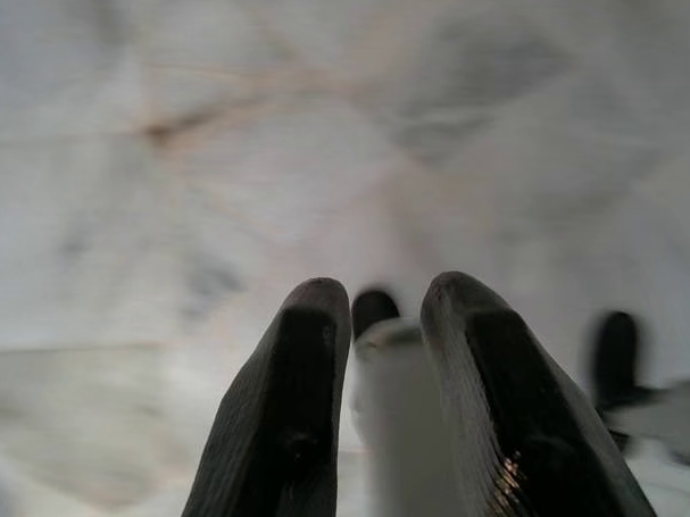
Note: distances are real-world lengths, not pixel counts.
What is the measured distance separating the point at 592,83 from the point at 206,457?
0.831 metres

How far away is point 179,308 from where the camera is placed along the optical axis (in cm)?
68.2

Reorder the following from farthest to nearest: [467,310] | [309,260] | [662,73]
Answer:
[662,73], [309,260], [467,310]

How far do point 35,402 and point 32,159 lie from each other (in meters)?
0.388

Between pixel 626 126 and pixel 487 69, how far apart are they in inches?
9.48

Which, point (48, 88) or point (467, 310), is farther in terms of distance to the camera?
point (48, 88)

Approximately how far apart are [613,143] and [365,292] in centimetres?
45.9

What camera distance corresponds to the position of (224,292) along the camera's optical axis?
2.194 feet

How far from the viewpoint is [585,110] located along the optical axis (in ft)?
2.355

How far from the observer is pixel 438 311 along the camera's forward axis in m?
0.088

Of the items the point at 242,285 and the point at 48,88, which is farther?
the point at 48,88

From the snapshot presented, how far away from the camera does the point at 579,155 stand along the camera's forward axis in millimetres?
713

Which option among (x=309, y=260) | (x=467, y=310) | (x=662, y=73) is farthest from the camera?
(x=662, y=73)

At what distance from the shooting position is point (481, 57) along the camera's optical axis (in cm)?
70.3

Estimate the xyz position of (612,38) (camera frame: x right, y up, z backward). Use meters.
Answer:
(0.423, 0.349, -0.726)

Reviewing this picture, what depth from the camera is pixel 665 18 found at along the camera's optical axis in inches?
28.76

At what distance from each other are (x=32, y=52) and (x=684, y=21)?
1036 mm

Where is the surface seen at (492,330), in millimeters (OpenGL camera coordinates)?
(22, -11, -69)

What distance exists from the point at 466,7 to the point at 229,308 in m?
0.576

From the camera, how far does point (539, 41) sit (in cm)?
71.6

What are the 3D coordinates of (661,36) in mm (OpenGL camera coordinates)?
(502, 352, -729)

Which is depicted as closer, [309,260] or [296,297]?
[296,297]

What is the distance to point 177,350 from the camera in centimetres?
68.5
